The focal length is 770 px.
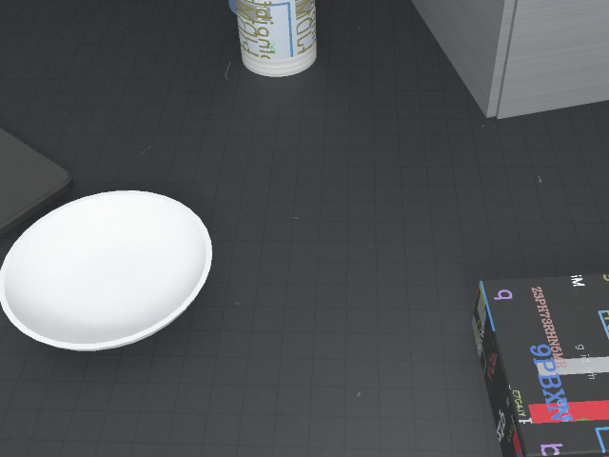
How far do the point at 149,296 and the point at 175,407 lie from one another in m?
0.070

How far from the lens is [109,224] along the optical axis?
0.446 meters

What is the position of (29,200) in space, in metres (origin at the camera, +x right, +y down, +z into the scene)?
(-0.167, -0.017, 0.468)

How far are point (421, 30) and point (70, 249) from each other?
32.2 centimetres

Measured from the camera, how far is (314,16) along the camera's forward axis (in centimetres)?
55.4

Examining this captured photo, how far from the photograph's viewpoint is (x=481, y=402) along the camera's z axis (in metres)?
0.367

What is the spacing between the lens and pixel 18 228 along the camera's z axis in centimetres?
46.3

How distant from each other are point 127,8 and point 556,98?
355 mm

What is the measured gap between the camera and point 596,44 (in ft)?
1.613

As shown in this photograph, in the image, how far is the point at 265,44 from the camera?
54.5cm

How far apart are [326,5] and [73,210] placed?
0.984 feet

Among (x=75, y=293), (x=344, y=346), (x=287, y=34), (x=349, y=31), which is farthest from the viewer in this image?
(x=349, y=31)

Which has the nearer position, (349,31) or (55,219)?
(55,219)

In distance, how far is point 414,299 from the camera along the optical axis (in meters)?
0.412

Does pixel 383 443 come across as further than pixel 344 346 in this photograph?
No

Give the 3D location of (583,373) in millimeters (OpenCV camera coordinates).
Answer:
(121, 63, 333)

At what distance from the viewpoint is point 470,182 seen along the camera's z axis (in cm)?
47.5
